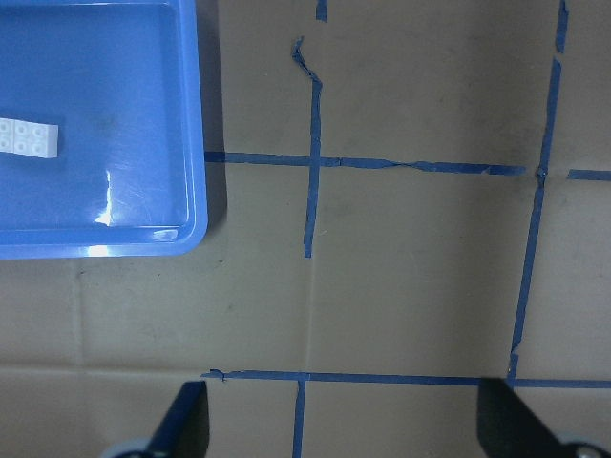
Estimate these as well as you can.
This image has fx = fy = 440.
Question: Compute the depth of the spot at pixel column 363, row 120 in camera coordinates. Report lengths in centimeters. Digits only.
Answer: 44.7

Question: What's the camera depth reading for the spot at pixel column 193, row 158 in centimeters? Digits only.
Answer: 42.2

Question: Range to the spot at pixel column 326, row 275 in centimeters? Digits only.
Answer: 47.8

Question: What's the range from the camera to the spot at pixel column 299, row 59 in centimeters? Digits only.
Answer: 43.4

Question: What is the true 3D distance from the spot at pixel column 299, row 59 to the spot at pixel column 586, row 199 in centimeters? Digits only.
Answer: 33.3

